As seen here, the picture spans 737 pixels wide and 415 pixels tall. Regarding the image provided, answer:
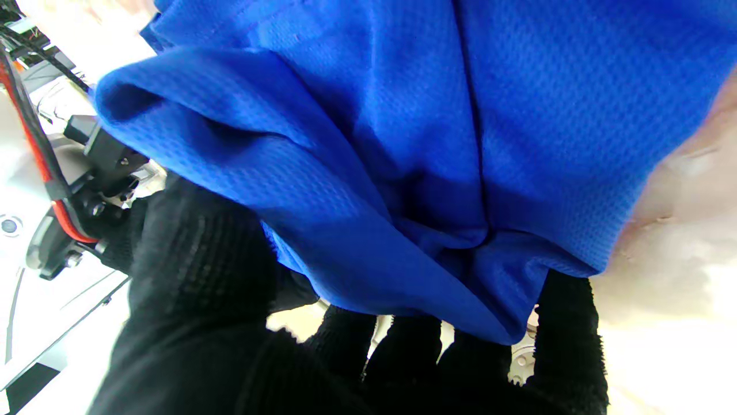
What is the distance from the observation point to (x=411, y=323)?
116mm

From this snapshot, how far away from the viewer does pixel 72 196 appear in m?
0.163

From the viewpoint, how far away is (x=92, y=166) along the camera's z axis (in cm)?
17.0

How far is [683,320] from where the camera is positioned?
114 mm

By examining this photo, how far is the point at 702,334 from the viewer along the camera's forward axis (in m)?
0.113

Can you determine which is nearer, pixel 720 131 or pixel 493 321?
pixel 720 131

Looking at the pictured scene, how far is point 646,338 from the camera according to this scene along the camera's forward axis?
0.135m

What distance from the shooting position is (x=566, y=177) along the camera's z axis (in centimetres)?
6.6

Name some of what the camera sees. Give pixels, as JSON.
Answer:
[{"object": "blue shirt", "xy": [402, 144]}]

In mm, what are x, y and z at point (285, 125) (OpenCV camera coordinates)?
(-16, -16, 58)

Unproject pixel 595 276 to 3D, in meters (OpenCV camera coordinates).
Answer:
(0.090, 0.026, 0.126)

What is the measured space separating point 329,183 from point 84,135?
19.0 centimetres

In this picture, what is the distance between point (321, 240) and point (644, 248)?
0.105 meters

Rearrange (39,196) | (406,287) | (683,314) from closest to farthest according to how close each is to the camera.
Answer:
1. (406,287)
2. (683,314)
3. (39,196)

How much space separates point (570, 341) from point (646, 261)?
0.039 metres

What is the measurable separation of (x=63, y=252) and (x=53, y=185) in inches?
1.60

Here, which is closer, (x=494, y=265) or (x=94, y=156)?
(x=494, y=265)

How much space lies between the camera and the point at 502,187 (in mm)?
76
